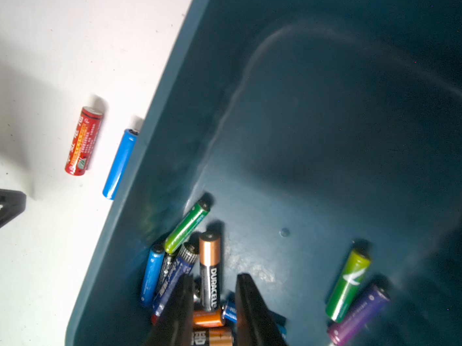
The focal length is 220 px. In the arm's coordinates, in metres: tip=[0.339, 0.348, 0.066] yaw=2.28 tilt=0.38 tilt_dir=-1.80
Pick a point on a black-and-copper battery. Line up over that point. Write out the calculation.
Black-and-copper battery: at (210, 237)
Where the gripper would land: (229, 228)
Gap right in the picture ≈ -0.012 m
Gap up in the picture ≈ -0.004 m
Picture right, in the arm's axes = (cos(yaw), sin(yaw)) = (cos(2.28), sin(2.28)) = (-0.651, 0.759)
Picture up, in the arm's axes = (-sin(yaw), cos(yaw)) = (-0.759, -0.651)
Move = gap right × picture right + gap up × picture up = -0.012 × (-0.651, 0.759) + (-0.004) × (-0.759, -0.651) = (0.011, -0.007) m
New position = tip + move = (0.339, 0.348) + (0.011, -0.007) = (0.350, 0.341) m
Distance to move = √(0.011² + (-0.007)²) = 0.013 m
Lined up already (within 0.02 m)? 0.013 < 0.02, so yes
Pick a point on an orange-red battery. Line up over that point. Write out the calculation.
Orange-red battery: at (90, 119)
Where the gripper would land: (229, 228)
Gap right in the picture ≈ -0.099 m
Gap up in the picture ≈ 0.068 m
Picture right, in the arm's axes = (cos(yaw), sin(yaw)) = (cos(2.28), sin(2.28)) = (-0.651, 0.759)
Picture up, in the arm's axes = (-sin(yaw), cos(yaw)) = (-0.759, -0.651)
Move = gap right × picture right + gap up × picture up = -0.099 × (-0.651, 0.759) + 0.068 × (-0.759, -0.651) = (0.013, -0.119) m
New position = tip + move = (0.339, 0.348) + (0.013, -0.119) = (0.352, 0.229) m
Distance to move = √(0.013² + (-0.119)²) = 0.120 m
Lined up already (within 0.02 m)? 0.120 ≥ 0.02, so no
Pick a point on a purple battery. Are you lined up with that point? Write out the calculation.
Purple battery: at (364, 309)
Where the gripper would land: (229, 228)
Gap right in the picture ≈ 0.083 m
Gap up in the picture ≈ -0.037 m
Picture right, in the arm's axes = (cos(yaw), sin(yaw)) = (cos(2.28), sin(2.28)) = (-0.651, 0.759)
Picture up, in the arm's axes = (-sin(yaw), cos(yaw)) = (-0.759, -0.651)
Move = gap right × picture right + gap up × picture up = 0.083 × (-0.651, 0.759) + (-0.037) × (-0.759, -0.651) = (-0.026, 0.087) m
New position = tip + move = (0.339, 0.348) + (-0.026, 0.087) = (0.313, 0.435) m
Distance to move = √((-0.026)² + 0.087²) = 0.091 m
Lined up (within 0.02 m)? 0.091 ≥ 0.02, so no
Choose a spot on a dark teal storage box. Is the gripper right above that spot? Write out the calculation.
Dark teal storage box: at (336, 111)
Where the gripper would land: (229, 228)
Gap right in the picture ≈ 0.059 m
Gap up in the picture ≈ 0.072 m
Picture right, in the arm's axes = (cos(yaw), sin(yaw)) = (cos(2.28), sin(2.28)) = (-0.651, 0.759)
Picture up, in the arm's axes = (-sin(yaw), cos(yaw)) = (-0.759, -0.651)
Move = gap right × picture right + gap up × picture up = 0.059 × (-0.651, 0.759) + 0.072 × (-0.759, -0.651) = (-0.093, -0.002) m
New position = tip + move = (0.339, 0.348) + (-0.093, -0.002) = (0.246, 0.346) m
Distance to move = √((-0.093)² + (-0.002)²) = 0.093 m
Lined up (within 0.02 m)? 0.093 ≥ 0.02, so no
